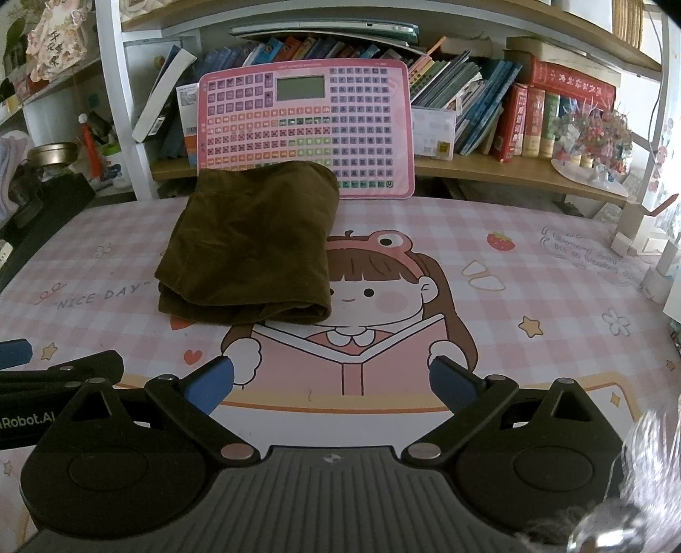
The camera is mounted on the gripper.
Input: How far apart, point to point, are the surface at (548,243) and the surface at (550,377) (inches)?
Output: 9 inches
Input: How far apart, point to point, are the surface at (241,337) and the surface at (348,314) (inches)?
Output: 4 inches
Input: How far apart, point to point, are the surface at (450,440) and the surface at (535,54) (inches)?
Output: 23 inches
Input: The surface at (550,377) — depth (inches)?
Output: 8 inches
Input: Of the two, the surface at (348,314) and the surface at (548,243), which is closest to the camera?
Output: the surface at (348,314)
Input: Could you estimate how much farther the surface at (181,136) is from the camera than the surface at (450,440) (inches)?
Output: 17 inches
Input: What's the range from the camera to the surface at (535,54) (inches)?
Output: 13 inches
